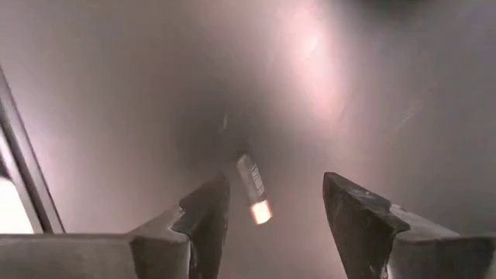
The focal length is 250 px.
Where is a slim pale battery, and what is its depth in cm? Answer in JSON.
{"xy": [246, 167], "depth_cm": 16.4}
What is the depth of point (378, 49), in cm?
15.6
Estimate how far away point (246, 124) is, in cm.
16.4
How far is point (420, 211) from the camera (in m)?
0.175
